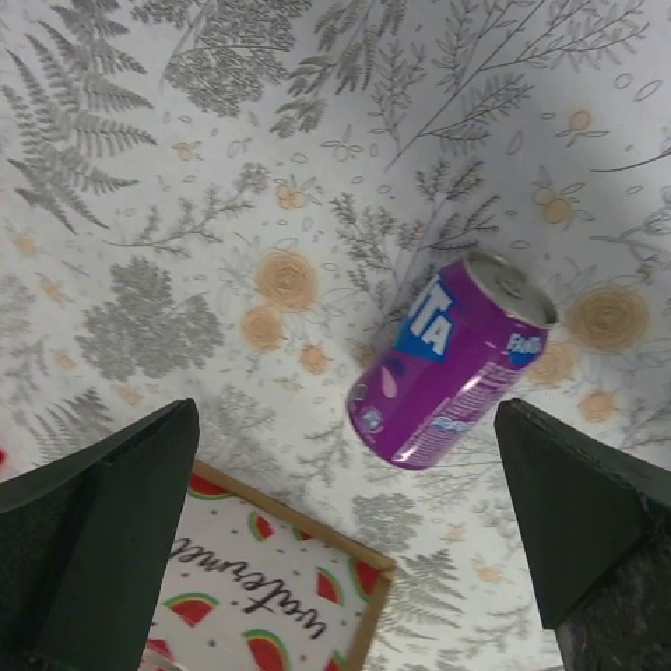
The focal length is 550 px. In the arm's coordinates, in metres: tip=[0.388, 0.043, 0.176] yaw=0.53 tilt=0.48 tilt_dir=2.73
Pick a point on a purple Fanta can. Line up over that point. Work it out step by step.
Purple Fanta can: pixel (474, 329)
Going straight down, the gripper lands at: (445, 234)
Offset right in the picture ≈ 0.024 m
Offset up in the picture ≈ -0.024 m
Picture right, in the arm's axes = (cos(yaw), sin(yaw)) = (cos(0.53), sin(0.53)) = (0.863, 0.506)
Picture up, in the arm's axes = (-sin(yaw), cos(yaw)) = (-0.506, 0.863)
Move = offset right × picture right + offset up × picture up = 0.024 × (0.863, 0.506) + (-0.024) × (-0.506, 0.863) = (0.033, -0.009) m
Target = tip + move = (0.388, 0.043) + (0.033, -0.009) = (0.421, 0.034) m
Distance to move = √(0.033² + (-0.009)²) = 0.034 m
Lined up before moving (within 0.02 m)? 0.034 ≥ 0.02, so no
